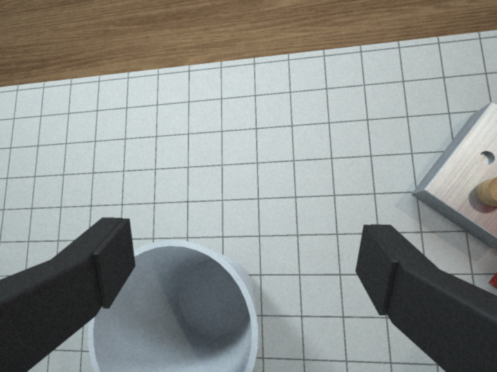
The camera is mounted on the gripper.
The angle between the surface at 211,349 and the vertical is 9°.
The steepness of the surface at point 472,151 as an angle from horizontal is 0°.
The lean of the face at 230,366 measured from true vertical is 9°.
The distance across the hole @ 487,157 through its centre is 0.4 in.
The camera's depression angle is 77°.
